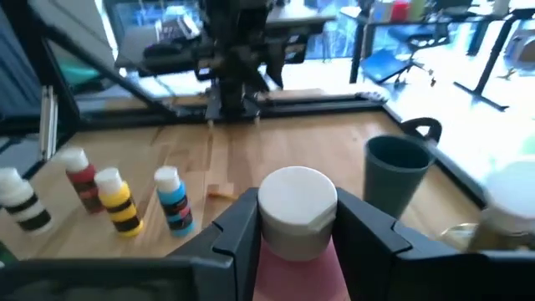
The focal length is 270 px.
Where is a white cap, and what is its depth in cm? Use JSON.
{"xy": [165, 175], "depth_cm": 32.1}
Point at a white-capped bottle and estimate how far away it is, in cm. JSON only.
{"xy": [21, 203], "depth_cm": 34.2}
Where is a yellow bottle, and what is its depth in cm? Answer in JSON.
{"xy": [114, 191], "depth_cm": 32.7}
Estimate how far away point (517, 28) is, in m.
3.024
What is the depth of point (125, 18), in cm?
313.1
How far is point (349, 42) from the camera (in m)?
3.409
